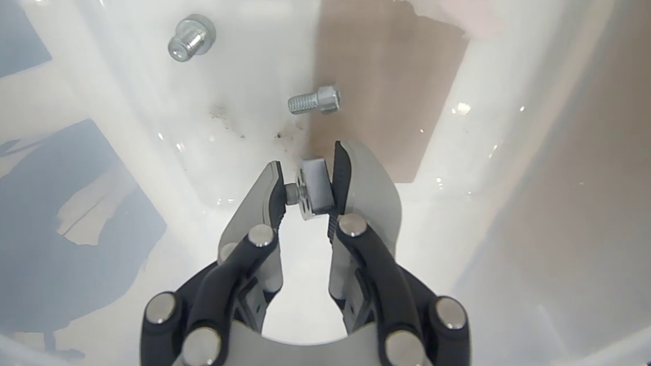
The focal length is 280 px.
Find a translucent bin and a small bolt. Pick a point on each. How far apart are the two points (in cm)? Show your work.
Translucent bin: at (555, 160), depth ≈ 14.3 cm
Small bolt: at (327, 99), depth ≈ 11.4 cm
Offset across the image ≈ 12.5 cm
Depth offset = 14.3 − 11.4 = 2.9 cm
Straight-line distance = √(offset across the image² + depth offset²) = √(12.5² + 2.9²) = 12.8 cm
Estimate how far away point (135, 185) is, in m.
0.15
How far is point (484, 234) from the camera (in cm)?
20.3
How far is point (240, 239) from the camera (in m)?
0.09
